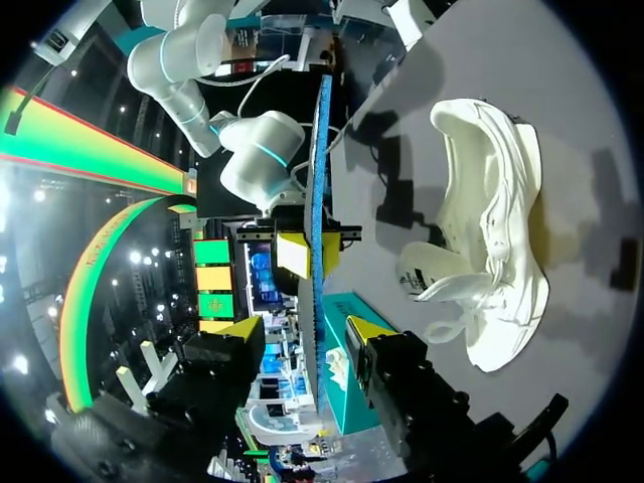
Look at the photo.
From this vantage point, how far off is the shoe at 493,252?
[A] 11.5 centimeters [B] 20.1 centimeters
A
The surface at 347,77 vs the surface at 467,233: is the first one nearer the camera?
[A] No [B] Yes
A
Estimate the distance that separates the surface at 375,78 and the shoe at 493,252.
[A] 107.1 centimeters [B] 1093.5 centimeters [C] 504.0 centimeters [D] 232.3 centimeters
D
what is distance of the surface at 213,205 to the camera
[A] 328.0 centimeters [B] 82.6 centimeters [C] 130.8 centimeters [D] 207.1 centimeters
D
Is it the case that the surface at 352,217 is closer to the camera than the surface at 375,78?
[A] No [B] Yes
B
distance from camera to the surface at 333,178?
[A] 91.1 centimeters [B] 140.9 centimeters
A
